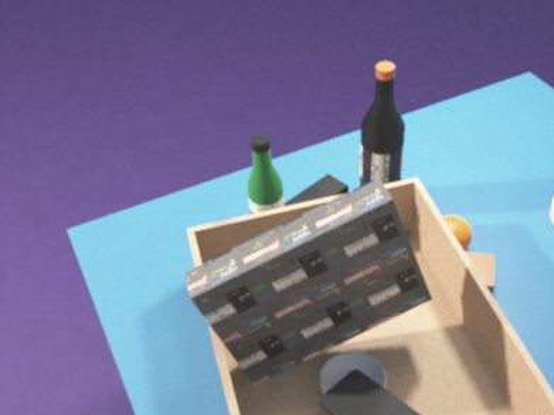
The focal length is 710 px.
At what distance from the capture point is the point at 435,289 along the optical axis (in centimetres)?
117.9

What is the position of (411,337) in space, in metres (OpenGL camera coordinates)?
(0.212, -0.206, -1.110)

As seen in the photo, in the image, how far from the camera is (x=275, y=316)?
98.9 centimetres

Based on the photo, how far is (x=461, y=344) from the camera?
109.3cm

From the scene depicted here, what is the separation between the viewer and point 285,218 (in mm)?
1186

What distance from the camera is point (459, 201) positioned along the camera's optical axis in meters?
1.337

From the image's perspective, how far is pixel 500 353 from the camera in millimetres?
1001

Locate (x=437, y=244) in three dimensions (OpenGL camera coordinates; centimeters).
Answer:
(26.4, -6.2, -116.1)

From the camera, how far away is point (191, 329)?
1158 millimetres

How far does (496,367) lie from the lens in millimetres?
1027
